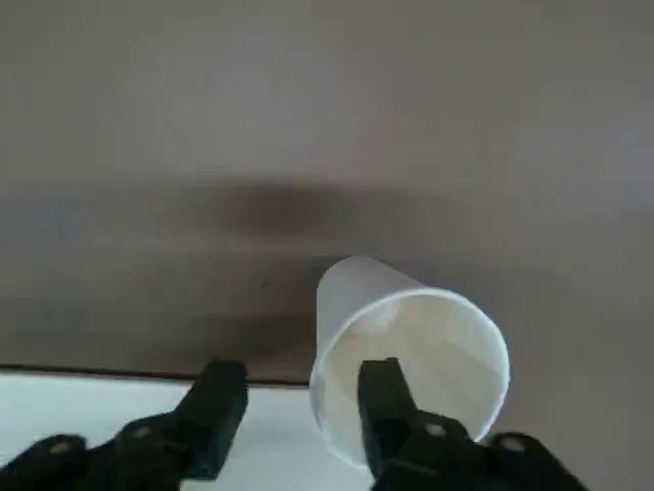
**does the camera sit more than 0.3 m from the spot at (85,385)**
no

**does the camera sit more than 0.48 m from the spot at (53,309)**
no

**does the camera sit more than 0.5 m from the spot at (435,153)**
no

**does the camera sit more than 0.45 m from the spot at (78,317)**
no

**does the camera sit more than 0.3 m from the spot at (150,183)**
no

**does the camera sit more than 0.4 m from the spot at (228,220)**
no

